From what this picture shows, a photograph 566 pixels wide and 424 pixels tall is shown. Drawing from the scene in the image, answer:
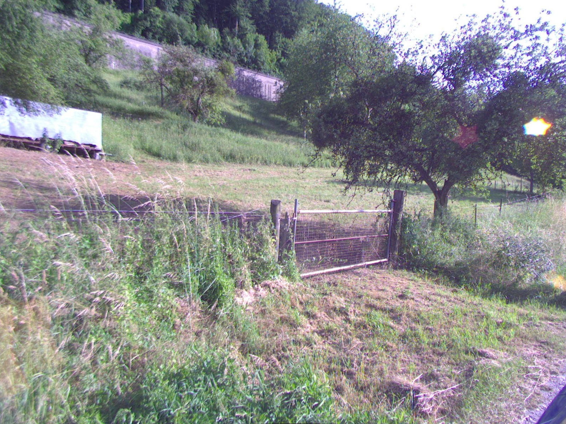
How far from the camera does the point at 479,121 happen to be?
10.1 m

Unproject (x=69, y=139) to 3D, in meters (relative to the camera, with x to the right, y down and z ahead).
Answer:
(-11.39, -3.75, 19.31)

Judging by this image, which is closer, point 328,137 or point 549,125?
point 549,125

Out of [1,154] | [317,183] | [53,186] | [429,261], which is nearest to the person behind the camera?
[429,261]

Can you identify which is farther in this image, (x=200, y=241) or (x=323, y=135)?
(x=323, y=135)

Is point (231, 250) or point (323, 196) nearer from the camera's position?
point (231, 250)

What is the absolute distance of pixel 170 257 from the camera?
4561 mm

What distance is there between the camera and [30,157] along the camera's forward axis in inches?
642

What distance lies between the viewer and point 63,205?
32.5 feet

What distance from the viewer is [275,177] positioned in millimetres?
23196

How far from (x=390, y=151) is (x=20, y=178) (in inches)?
480

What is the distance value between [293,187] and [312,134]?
326 inches

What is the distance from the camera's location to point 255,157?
29250mm

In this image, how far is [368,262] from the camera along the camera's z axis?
7.23 meters

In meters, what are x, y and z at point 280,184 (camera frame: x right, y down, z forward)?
(-0.14, -1.62, 21.17)

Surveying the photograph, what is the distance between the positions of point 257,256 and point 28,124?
18539mm

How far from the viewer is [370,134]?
11866mm

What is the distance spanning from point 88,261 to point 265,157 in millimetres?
27239

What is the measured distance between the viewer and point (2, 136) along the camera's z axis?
17622mm

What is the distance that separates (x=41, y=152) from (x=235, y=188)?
9.74 metres

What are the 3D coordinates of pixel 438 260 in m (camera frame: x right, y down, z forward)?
(3.43, 1.03, 7.59)

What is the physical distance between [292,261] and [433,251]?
129 inches

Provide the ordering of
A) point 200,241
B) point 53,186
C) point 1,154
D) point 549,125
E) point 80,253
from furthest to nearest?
point 1,154
point 53,186
point 549,125
point 200,241
point 80,253
